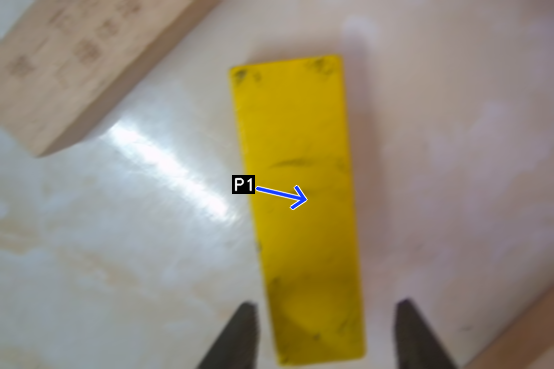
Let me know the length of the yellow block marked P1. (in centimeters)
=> 8.4 centimeters
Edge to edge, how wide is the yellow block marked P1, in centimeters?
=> 2.8 centimeters
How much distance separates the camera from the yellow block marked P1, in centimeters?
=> 8.6 centimeters
